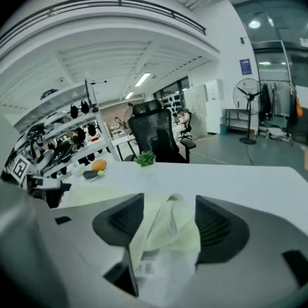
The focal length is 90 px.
From the camera, how far is the spot at pixel (244, 134)? In m, please. Number only. -> 1.76
Along the viewing direction, how far away is the spot at pixel (216, 98)? In m, please. Number only. -> 1.98
For this image, determine the depth of the spot at pixel (182, 102). In m, please. Number only. -> 3.78
Now determine: the spot at pixel (212, 157) or the spot at pixel (218, 147), which is farther from the camera? -> spot at pixel (218, 147)
What depth does the camera see the spot at pixel (231, 96) at? In m, please. Number only. -> 1.75
How far back from the lens is the spot at pixel (189, 141)? In m, please. Number only. -> 0.75
